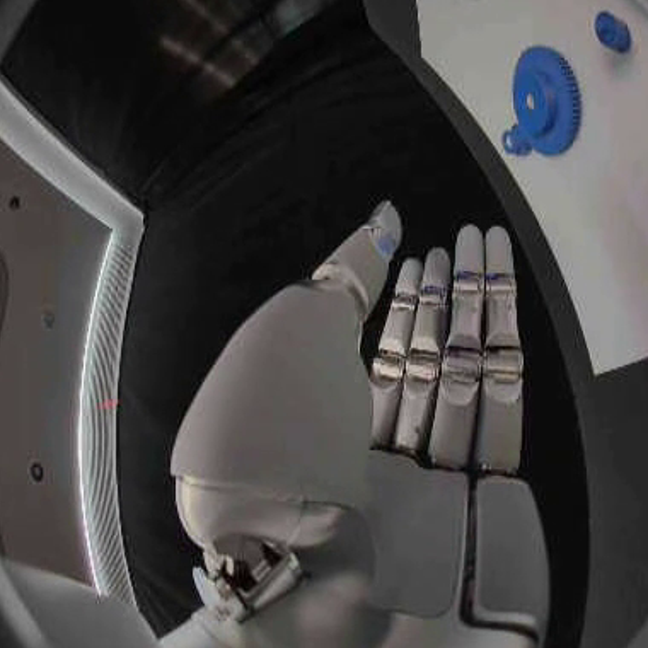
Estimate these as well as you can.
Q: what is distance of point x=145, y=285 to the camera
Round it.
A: 121 centimeters
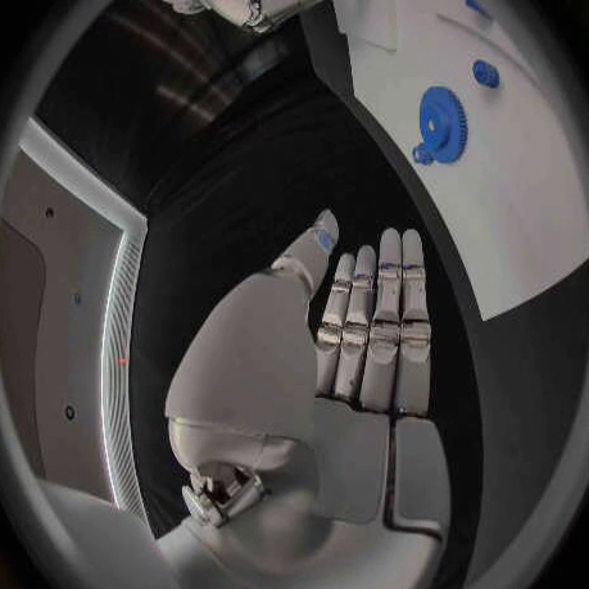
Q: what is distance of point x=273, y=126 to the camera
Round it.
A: 98 centimeters
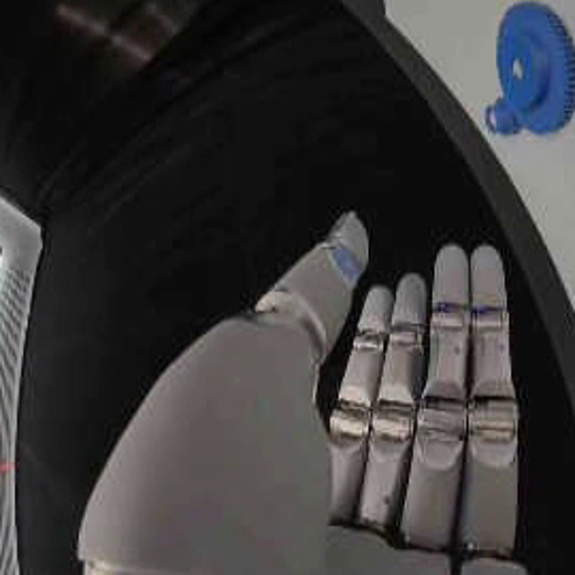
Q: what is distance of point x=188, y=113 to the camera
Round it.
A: 117 centimeters
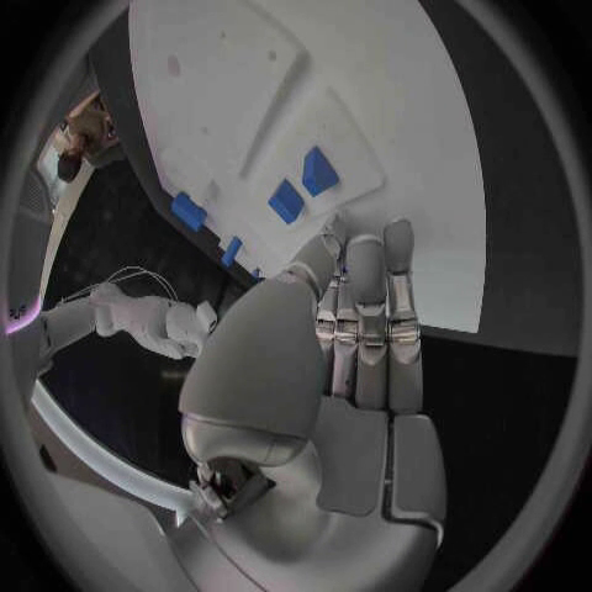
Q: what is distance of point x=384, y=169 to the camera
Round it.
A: 8 centimeters
